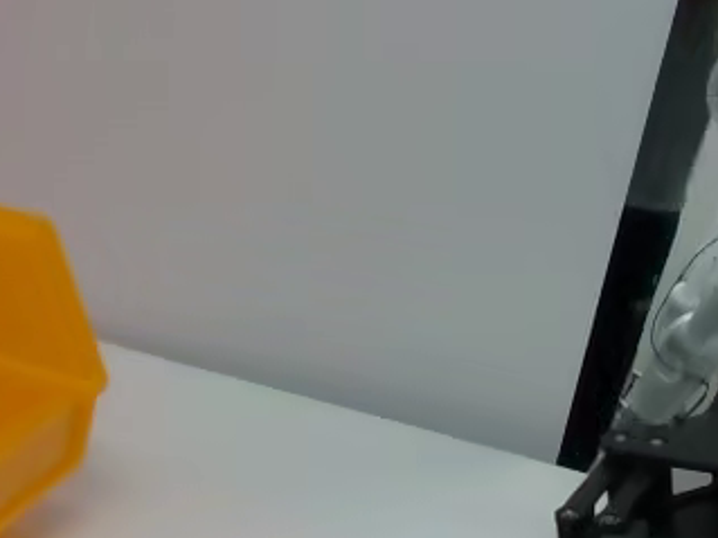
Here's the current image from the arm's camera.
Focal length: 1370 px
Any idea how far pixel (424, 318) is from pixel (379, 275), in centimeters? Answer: 4 centimeters.
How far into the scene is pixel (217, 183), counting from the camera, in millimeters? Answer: 846 millimeters.
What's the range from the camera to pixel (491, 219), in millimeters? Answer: 830 millimeters.
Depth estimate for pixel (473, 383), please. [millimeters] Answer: 848 millimeters.
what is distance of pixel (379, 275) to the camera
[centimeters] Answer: 84 centimeters.
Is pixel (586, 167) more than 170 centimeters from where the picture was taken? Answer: No.
